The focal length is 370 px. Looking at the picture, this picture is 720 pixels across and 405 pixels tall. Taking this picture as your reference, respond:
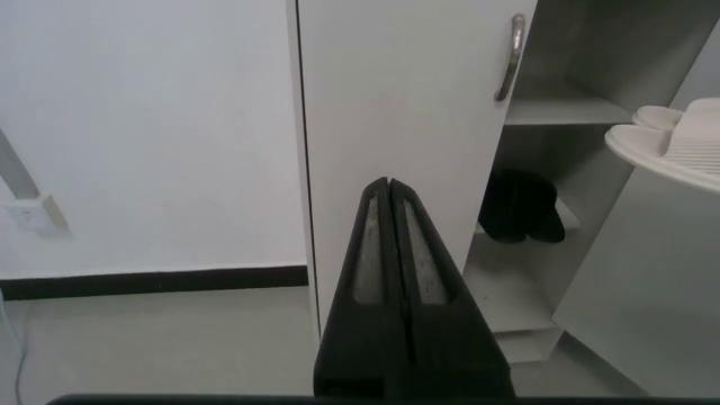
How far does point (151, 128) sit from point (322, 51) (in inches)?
19.67

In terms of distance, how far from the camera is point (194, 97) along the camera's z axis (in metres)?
0.690

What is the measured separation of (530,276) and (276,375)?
2.081ft

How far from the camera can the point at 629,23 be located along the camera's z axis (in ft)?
1.881

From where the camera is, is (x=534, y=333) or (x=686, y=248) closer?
(x=686, y=248)

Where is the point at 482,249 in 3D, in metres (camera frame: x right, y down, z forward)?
(0.310, 0.103, 0.928)

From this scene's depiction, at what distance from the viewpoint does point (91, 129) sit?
0.709m

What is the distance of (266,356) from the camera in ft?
2.841

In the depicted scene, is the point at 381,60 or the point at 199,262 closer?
the point at 381,60

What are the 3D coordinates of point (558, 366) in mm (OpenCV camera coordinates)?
(474, 375, 873)

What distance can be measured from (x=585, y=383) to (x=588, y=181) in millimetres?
493

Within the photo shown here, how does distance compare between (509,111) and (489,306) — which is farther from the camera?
(489,306)

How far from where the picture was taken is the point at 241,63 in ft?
2.170

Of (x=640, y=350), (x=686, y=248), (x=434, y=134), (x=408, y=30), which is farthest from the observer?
(x=640, y=350)

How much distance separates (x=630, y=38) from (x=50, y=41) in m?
0.940

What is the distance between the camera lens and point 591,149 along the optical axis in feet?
2.198

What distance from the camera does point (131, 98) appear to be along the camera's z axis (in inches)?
26.83

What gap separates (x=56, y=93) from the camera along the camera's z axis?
0.665 m

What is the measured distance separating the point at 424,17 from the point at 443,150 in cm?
16.2

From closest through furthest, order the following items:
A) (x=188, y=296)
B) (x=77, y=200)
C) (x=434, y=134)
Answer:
(x=434, y=134) → (x=77, y=200) → (x=188, y=296)

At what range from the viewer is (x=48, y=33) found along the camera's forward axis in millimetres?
610

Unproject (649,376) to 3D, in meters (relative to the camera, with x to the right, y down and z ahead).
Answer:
(0.519, 0.299, 0.656)

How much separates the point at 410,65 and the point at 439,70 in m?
0.035
